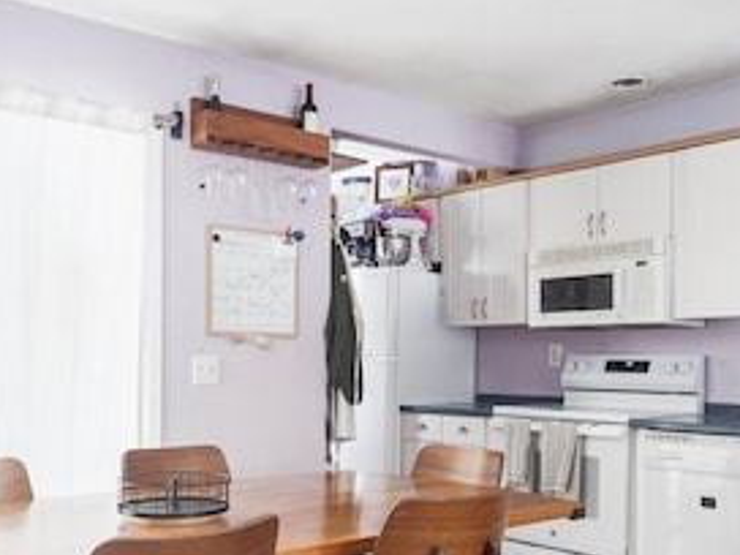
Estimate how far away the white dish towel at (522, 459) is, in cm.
423.0
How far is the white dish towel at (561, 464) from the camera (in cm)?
407.8
